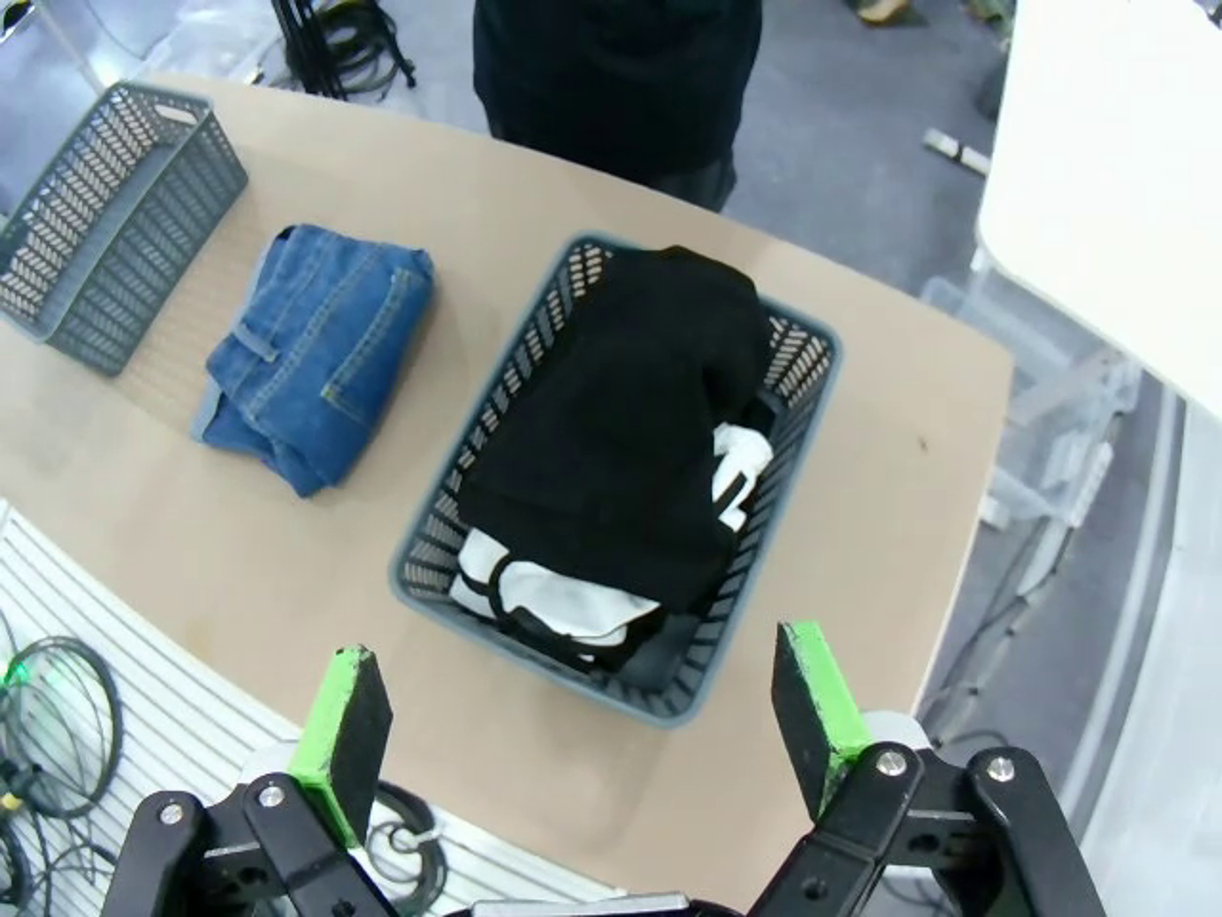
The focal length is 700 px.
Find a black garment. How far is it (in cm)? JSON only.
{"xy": [592, 478], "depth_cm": 40.3}
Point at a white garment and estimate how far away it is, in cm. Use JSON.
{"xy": [592, 612], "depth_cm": 43.9}
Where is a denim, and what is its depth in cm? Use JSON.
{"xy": [302, 371], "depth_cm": 53.5}
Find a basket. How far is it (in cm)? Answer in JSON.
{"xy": [96, 234], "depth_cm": 65.8}
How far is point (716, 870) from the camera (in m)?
0.504
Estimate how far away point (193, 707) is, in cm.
66.5
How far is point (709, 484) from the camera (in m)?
0.422
